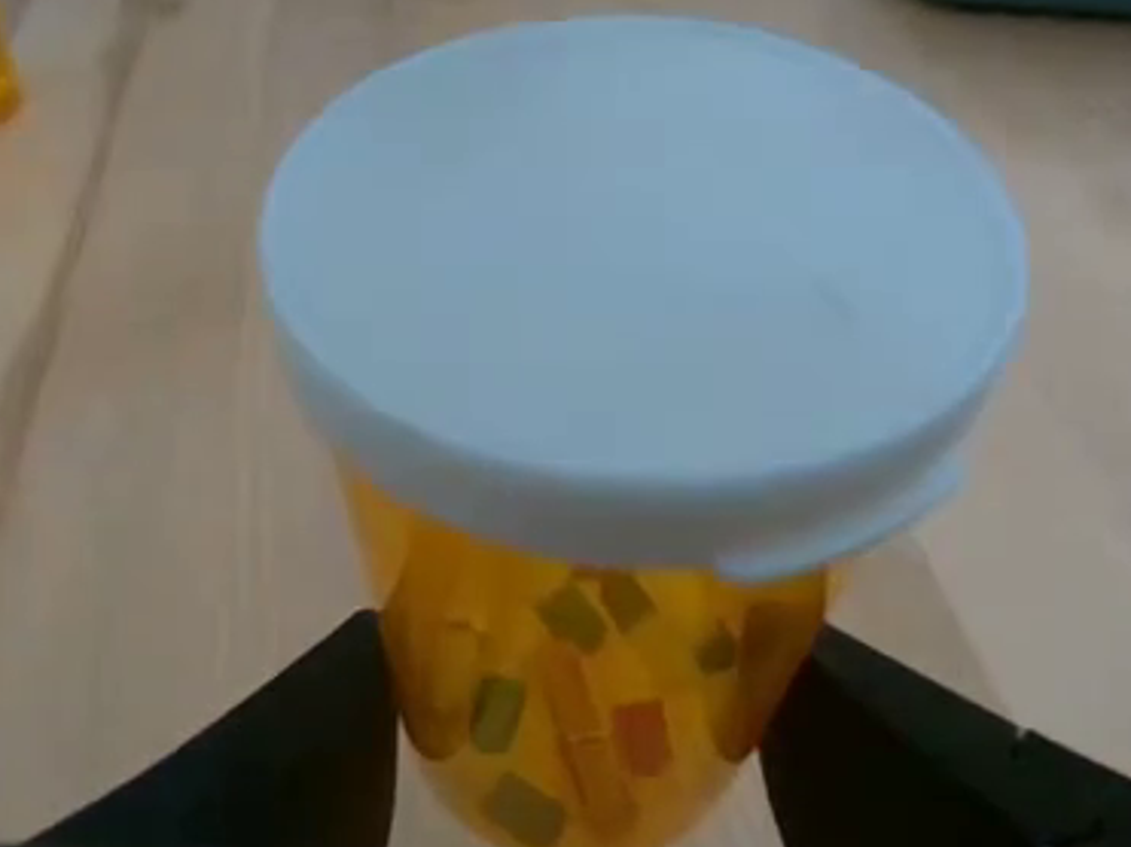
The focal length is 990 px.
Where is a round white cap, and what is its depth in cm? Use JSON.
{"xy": [641, 245], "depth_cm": 5.9}
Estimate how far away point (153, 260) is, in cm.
26.4
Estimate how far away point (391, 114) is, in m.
0.07
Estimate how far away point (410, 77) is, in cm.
6.9
